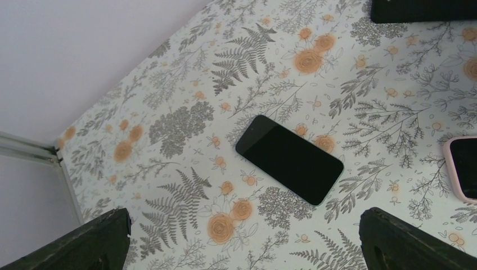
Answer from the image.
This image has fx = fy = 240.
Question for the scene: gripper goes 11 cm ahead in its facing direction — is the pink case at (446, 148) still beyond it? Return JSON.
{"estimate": true}
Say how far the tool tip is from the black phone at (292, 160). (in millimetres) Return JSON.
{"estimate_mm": 256}
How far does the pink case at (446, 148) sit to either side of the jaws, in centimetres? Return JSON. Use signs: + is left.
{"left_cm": -24.5}
